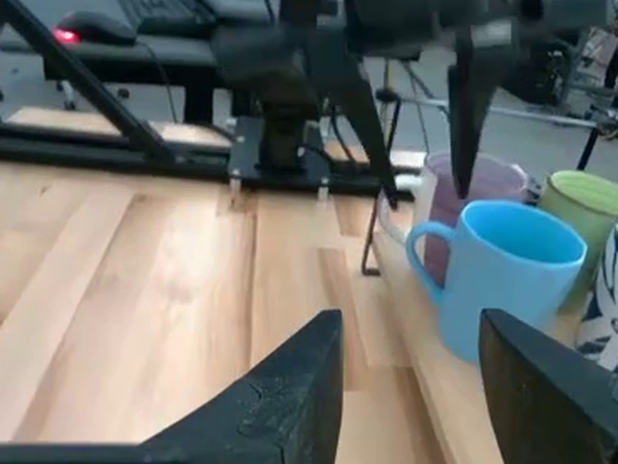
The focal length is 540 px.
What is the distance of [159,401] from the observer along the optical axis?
382 mm

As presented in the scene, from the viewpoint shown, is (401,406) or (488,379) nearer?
(488,379)

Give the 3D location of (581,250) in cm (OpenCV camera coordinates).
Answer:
(18.6, 1.3, 35.3)

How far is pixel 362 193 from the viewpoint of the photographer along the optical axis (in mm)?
703

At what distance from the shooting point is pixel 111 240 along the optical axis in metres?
0.547

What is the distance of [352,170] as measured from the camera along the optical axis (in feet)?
2.391

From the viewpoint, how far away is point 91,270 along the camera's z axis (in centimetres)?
50.1

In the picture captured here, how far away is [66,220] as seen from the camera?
0.567 meters

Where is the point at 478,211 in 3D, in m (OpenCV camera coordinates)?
(0.124, -0.015, 0.391)

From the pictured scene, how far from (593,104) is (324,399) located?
4719 mm

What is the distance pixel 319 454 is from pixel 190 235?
0.509 metres

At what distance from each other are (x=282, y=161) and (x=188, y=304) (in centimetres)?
26.8

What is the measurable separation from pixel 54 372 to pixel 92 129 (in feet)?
1.424

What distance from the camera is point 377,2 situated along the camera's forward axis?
0.729ft

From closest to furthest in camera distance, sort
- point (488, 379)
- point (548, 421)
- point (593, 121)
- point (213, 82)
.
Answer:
point (548, 421) → point (488, 379) → point (213, 82) → point (593, 121)

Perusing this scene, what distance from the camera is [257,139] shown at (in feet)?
2.419

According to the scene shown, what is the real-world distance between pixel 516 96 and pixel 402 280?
4.335 meters

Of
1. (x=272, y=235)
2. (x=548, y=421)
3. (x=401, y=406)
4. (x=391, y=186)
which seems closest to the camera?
(x=548, y=421)

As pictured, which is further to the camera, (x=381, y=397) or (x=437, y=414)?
(x=381, y=397)

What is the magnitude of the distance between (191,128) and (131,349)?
0.452 meters

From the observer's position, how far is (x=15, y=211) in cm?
57.1

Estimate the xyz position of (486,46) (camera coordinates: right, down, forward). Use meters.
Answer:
(0.083, -0.086, 0.247)

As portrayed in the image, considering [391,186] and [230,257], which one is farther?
[230,257]
